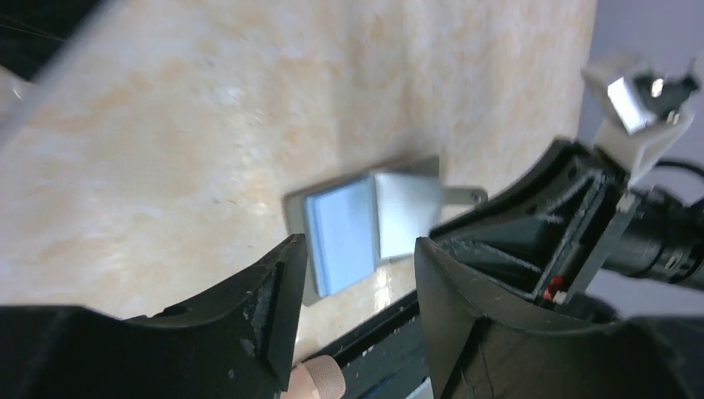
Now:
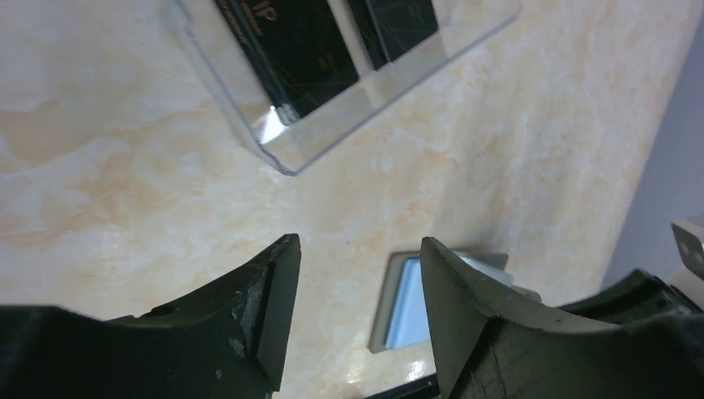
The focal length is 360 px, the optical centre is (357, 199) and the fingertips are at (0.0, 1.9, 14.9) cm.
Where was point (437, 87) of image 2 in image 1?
out of view
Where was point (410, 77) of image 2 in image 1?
out of view
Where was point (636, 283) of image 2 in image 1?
[555, 154]
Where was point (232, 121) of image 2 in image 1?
out of view
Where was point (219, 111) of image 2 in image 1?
out of view
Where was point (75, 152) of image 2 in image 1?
out of view
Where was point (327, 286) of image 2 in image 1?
[212, 256]
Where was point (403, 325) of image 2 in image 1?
[331, 268]
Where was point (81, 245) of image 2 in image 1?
out of view
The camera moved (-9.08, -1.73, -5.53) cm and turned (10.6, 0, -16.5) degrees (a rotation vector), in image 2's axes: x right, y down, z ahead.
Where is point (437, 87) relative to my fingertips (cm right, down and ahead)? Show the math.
Match in image 1: out of view, so can't triangulate
Depth by eye ≈ 30.2 cm
Right of the camera = (x - centre x) × depth / focal length = (437 - 357) × 30.2 / 360 = 6.7 cm
Down from the camera = (y - centre y) × depth / focal length = (87 - 199) × 30.2 / 360 = -9.4 cm
Offset = (right, down, depth) - fingertips = (6.7, -9.4, 30.2) - (0.0, 1.9, 14.9) = (6.7, -11.3, 15.3) cm
Between the fingers? no
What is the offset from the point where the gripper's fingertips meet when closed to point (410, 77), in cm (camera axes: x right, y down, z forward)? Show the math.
Match in image 1: out of view, so can't triangulate
Depth by eye ≈ 28.4 cm
Right of the camera = (x - centre x) × depth / focal length = (410 - 357) × 28.4 / 360 = 4.2 cm
Down from the camera = (y - centre y) × depth / focal length = (77 - 199) × 28.4 / 360 = -9.6 cm
Offset = (right, down, depth) - fingertips = (4.2, -9.6, 28.4) - (0.0, 1.9, 14.9) = (4.2, -11.5, 13.5) cm
Between the fingers? no
